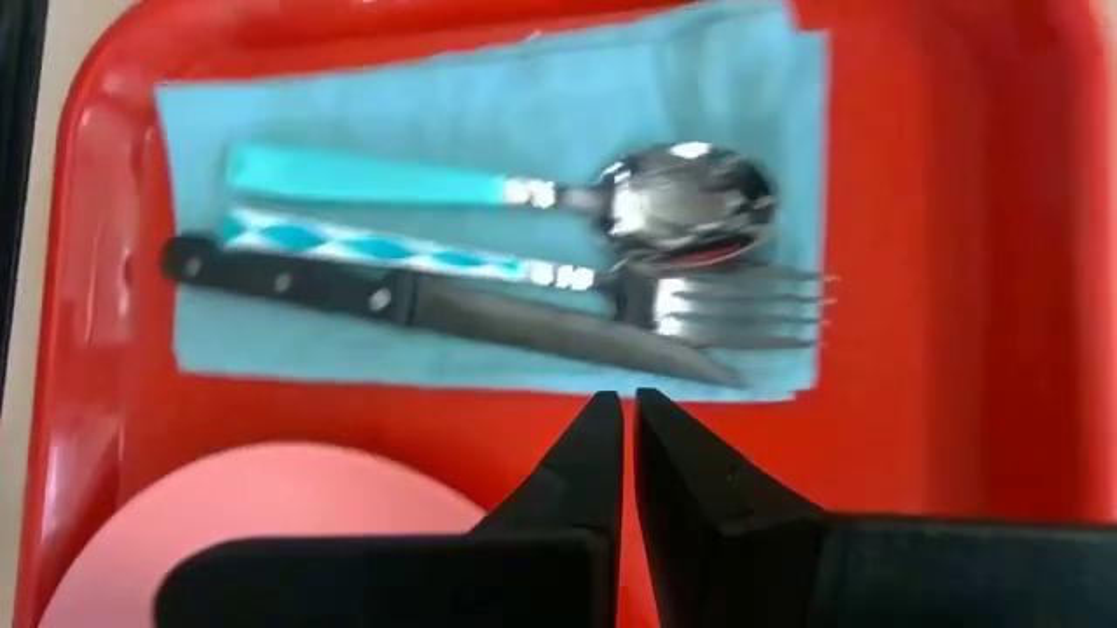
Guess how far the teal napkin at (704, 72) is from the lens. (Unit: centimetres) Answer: 18.1cm
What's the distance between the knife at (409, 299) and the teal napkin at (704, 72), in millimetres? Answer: 123mm
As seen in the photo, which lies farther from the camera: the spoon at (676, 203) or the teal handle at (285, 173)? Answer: The teal handle
